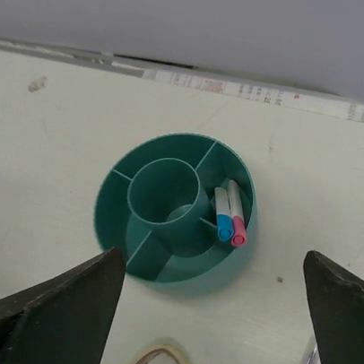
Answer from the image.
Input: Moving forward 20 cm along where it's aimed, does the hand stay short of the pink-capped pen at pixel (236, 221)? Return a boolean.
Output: False
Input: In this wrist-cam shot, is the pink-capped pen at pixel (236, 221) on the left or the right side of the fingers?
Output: Right
